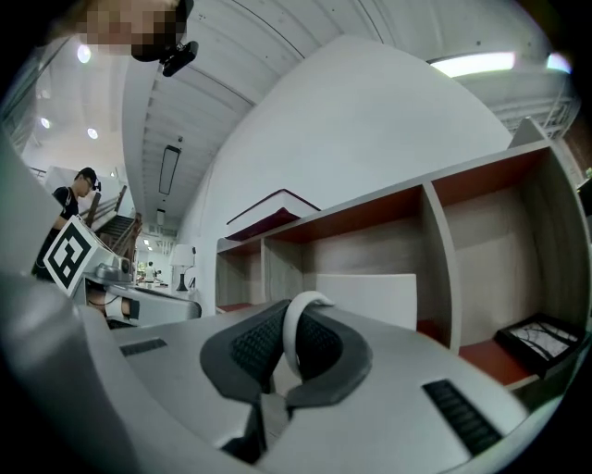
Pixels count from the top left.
<question>Based on this photo, what's the distance between the surface at (409, 252) and the surface at (210, 297)?</question>
<answer>Around 1.081 m</answer>
<question>Given the surface at (339, 268) and the surface at (219, 257), return the one closer to the camera.</question>
<answer>The surface at (339, 268)</answer>
<question>How far apart, point to point, are the surface at (367, 206) and the surface at (339, 268)?</question>
<answer>Around 0.173 m</answer>
<question>Say how much deeper the surface at (333, 189) sits than the surface at (409, 252).</question>
<answer>Around 0.139 m</answer>
<question>For the surface at (296, 142) and the surface at (367, 206), how much farther from the camera is the first?</question>
<answer>Around 0.323 m</answer>
<question>What depth does the camera see the surface at (210, 297) at?</question>
<answer>Around 0.827 m</answer>
